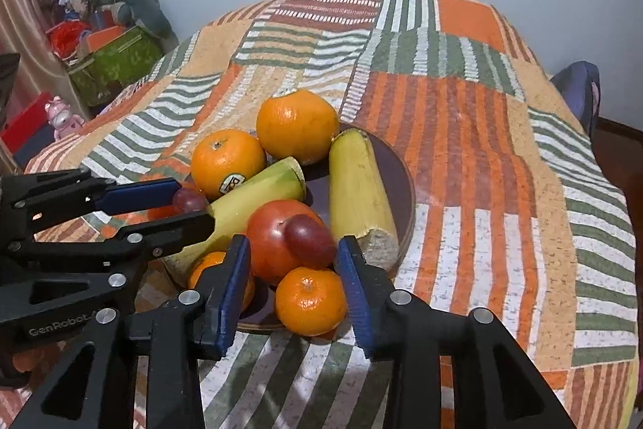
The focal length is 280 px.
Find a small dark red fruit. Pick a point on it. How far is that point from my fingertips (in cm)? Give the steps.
Where the fingertips would meet: at (294, 254), depth: about 12.9 cm
Small dark red fruit: at (309, 239), depth: about 12.3 cm
Ahead = object depth - fingertip depth = 12.3 - 12.9 = -0.6 cm
Right of the fingertips: about 0.6 cm
Down from the fingertips: about -0.9 cm
Straight-line distance = sqrt(ahead^2 + right^2 + down^2) = sqrt((-0.6)^2 + 0.6^2 + (-0.9)^2) = 1.2 cm
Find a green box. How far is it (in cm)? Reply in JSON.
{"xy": [131, 55], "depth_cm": 124.8}
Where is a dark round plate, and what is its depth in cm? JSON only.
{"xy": [258, 320], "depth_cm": 14.0}
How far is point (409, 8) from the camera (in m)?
0.402
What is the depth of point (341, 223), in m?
0.141
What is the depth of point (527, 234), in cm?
14.1
